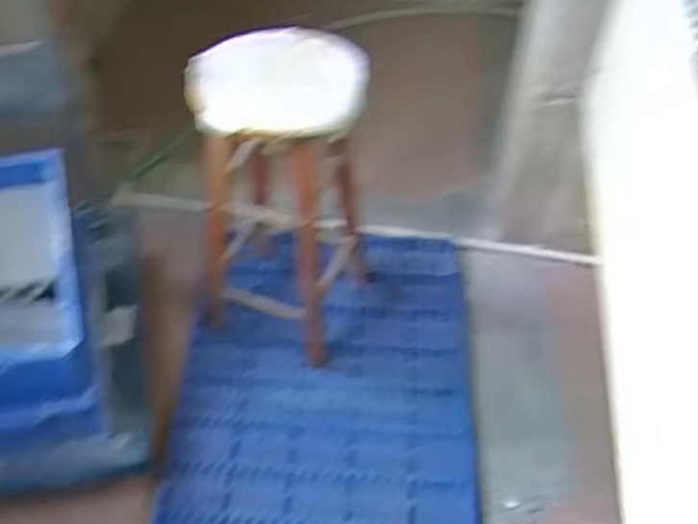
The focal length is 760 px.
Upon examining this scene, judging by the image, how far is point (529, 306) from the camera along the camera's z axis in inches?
68.26

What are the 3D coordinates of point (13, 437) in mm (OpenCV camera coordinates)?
(-598, 314, 1272)

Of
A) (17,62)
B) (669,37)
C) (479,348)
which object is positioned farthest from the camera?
(479,348)

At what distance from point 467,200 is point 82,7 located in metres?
1.101

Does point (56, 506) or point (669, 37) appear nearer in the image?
point (669, 37)

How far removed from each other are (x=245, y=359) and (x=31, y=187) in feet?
1.944

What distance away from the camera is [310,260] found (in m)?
1.448

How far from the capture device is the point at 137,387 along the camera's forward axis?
1553mm

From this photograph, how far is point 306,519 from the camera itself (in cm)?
139.8

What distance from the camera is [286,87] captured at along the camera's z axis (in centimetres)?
129.2

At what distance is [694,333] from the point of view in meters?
0.737

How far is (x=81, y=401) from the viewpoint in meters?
1.291

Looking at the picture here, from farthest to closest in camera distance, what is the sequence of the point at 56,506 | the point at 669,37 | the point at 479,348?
the point at 479,348, the point at 56,506, the point at 669,37

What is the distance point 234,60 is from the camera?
1.313 metres

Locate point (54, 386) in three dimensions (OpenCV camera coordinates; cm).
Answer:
(-51.6, 21.6, 126.2)

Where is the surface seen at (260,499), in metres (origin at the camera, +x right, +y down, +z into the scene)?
(-0.172, 0.460, 1.424)

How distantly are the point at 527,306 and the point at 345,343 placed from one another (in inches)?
16.00

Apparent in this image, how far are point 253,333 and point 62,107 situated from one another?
675mm

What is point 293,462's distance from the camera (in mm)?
1492

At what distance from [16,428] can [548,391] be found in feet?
3.531

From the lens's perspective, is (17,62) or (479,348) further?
(479,348)

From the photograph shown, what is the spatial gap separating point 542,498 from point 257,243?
82.0 cm
